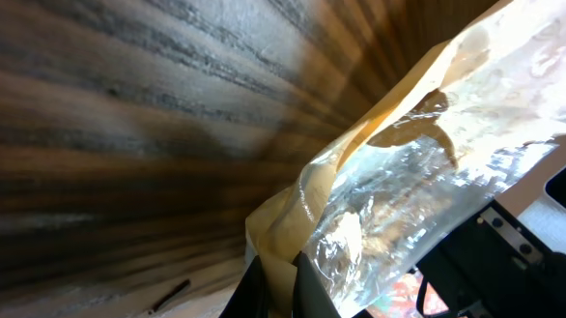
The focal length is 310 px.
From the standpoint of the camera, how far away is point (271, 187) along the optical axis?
97mm

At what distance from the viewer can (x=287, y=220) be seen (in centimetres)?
8.9

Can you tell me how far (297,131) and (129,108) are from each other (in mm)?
49

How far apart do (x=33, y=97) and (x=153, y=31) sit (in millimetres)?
15

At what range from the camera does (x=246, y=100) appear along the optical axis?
61 millimetres

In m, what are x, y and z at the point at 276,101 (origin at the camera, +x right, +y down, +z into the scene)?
(-0.001, -0.013, 0.069)

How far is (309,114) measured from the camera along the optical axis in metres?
0.084

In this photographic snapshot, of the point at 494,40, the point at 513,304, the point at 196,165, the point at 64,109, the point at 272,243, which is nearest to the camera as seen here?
the point at 64,109

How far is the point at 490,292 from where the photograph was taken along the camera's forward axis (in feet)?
0.588

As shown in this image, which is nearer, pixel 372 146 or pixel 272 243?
pixel 272 243

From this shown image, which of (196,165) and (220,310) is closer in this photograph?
(196,165)

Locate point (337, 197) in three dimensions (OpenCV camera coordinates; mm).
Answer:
(20, 14, 115)

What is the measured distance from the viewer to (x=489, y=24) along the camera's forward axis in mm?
101

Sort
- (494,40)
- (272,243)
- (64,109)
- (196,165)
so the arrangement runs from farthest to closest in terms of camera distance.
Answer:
(494,40) → (272,243) → (196,165) → (64,109)

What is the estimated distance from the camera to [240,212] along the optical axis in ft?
0.306

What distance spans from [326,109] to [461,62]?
5.7 cm

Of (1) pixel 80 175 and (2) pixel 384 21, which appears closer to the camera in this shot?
(1) pixel 80 175

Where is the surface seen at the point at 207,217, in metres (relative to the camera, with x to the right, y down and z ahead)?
(-0.020, 0.015, 0.081)

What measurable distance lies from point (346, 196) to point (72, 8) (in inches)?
4.04

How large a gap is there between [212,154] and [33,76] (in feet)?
0.116

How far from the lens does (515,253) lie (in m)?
0.179

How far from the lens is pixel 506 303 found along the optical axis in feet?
0.574
